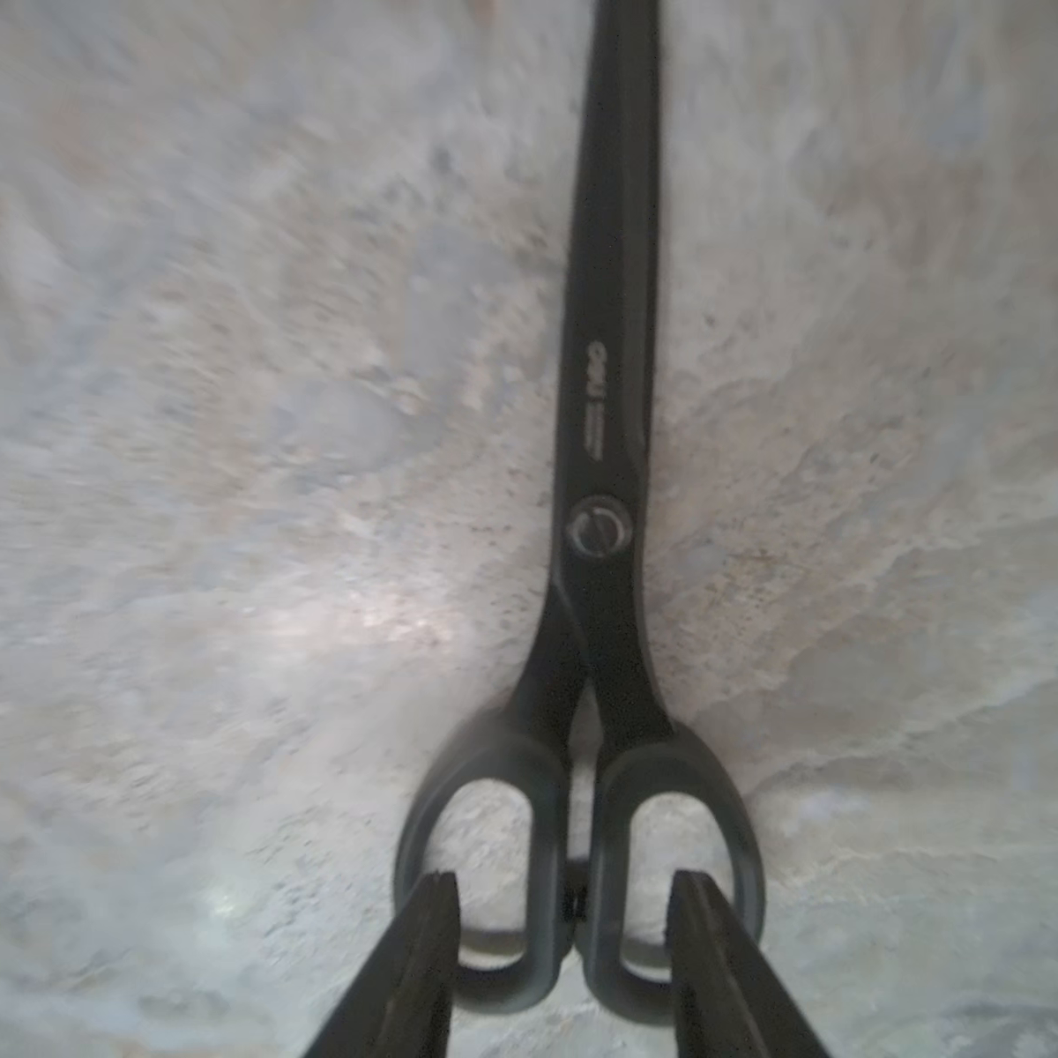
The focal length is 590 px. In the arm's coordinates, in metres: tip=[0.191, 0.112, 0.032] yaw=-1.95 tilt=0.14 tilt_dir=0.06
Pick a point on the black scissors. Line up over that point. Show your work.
Black scissors: at (591, 641)
Spot straight below the gripper: (577, 826)
Error right in the picture ≈ 0.002 m
Error up in the picture ≈ 0.033 m
Picture right, in the arm's axes = (cos(yaw), sin(yaw)) = (cos(-1.95), sin(-1.95)) = (-0.370, -0.929)
Picture up, in the arm's axes = (-sin(yaw), cos(yaw)) = (0.929, -0.370)
Move = error right × picture right + error up × picture up = 0.002 × (-0.370, -0.929) + 0.033 × (0.929, -0.370) = (0.030, -0.014) m
Target = tip + move = (0.191, 0.112) + (0.030, -0.014) = (0.221, 0.098) m
Distance to move = √(0.030² + (-0.014)²) = 0.033 m
Lined up before the move (within 0.02 m)? 0.033 ≥ 0.02, so no
